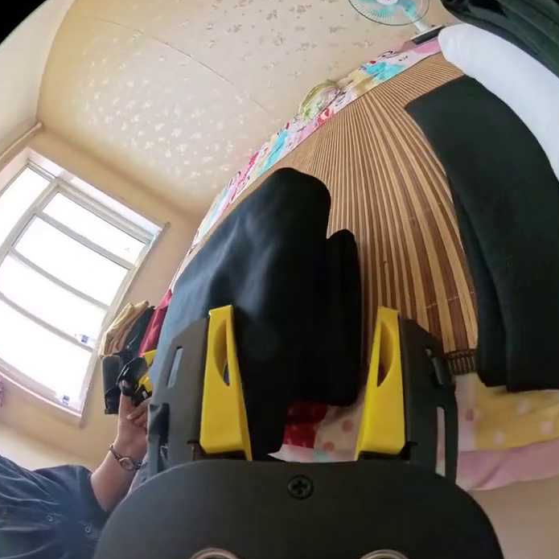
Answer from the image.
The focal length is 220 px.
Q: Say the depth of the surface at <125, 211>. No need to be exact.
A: I'd estimate 199 centimetres.
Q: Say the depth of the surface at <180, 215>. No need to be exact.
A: I'd estimate 225 centimetres.
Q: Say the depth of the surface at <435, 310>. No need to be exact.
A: I'd estimate 13 centimetres.
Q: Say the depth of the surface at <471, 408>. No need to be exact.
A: I'd estimate 8 centimetres.
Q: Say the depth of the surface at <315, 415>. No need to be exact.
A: I'd estimate 15 centimetres.
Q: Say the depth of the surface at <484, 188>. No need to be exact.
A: I'd estimate 9 centimetres.
